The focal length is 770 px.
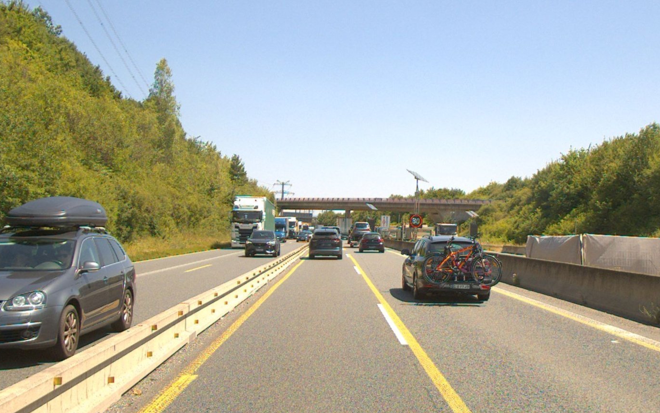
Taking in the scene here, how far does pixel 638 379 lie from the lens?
26.7 feet

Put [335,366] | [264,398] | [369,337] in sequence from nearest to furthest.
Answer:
1. [264,398]
2. [335,366]
3. [369,337]

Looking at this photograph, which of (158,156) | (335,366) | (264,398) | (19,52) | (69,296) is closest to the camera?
(264,398)

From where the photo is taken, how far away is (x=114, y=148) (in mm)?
51741

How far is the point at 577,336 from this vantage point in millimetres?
11569

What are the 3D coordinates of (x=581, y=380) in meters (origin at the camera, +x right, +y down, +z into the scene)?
(2.65, 1.75, 8.04)

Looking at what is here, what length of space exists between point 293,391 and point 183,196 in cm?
6132

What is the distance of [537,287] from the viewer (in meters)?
21.6

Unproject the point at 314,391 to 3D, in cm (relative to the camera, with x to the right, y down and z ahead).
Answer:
(-15, 168, 736)

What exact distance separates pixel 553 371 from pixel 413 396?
223cm

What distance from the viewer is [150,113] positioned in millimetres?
80706

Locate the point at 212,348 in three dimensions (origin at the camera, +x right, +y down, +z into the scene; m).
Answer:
(-1.51, 1.75, 9.96)

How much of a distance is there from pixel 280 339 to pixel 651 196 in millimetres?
72952

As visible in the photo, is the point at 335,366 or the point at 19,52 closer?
the point at 335,366

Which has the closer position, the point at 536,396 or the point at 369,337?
the point at 536,396

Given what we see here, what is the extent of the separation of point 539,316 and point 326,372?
7.30 m

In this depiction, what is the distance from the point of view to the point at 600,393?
292 inches

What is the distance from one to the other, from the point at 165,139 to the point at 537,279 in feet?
207

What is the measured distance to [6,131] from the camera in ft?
101

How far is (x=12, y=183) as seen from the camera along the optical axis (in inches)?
1164

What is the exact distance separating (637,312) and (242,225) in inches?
1989

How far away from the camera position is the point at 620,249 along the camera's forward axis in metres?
28.4
